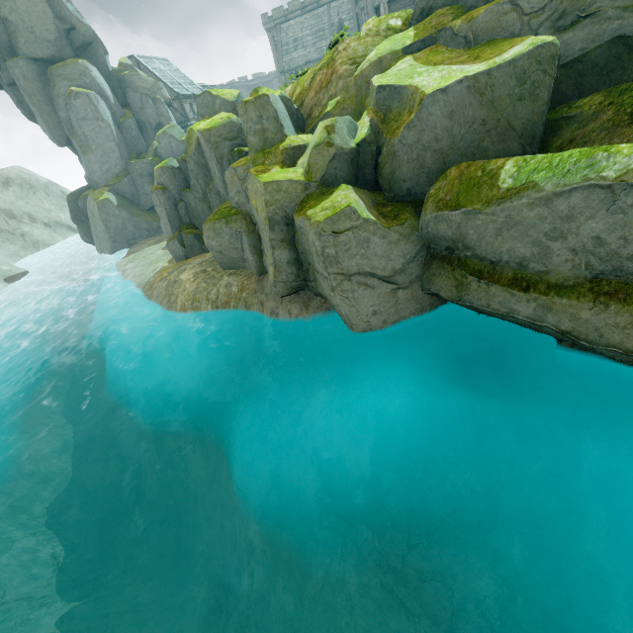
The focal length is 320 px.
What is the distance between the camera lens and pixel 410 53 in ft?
38.9

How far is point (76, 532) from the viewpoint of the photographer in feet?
52.7

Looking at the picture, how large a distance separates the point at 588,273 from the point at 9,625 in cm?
2141

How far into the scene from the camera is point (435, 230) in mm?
9086

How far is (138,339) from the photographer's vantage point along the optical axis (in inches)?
703

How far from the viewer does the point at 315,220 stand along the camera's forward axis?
9266 millimetres

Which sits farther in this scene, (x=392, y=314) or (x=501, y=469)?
(x=392, y=314)

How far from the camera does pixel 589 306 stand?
6.74 metres

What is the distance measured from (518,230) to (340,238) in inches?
173

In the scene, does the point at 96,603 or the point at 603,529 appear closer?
the point at 603,529

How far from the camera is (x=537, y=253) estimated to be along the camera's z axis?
7.34 meters

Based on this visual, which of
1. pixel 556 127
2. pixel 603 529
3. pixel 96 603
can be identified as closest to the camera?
pixel 603 529

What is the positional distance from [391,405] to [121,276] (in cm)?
2424

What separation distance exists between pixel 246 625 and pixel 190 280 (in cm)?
1448

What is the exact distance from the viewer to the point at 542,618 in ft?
22.6

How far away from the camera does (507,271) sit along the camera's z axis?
8.05 m

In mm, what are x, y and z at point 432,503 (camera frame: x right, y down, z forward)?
(3308, 5334, 9008)

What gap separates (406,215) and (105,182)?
36.1m

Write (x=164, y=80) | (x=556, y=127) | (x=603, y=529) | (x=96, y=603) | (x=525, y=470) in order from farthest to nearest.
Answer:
(x=164, y=80) → (x=96, y=603) → (x=556, y=127) → (x=525, y=470) → (x=603, y=529)

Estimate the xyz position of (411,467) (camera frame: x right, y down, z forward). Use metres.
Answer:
(2.81, 4.44, 9.32)

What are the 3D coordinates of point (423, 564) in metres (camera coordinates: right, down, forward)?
(2.96, 6.84, 8.73)

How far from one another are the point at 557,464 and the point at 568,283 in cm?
436

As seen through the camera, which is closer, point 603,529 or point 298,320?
point 603,529
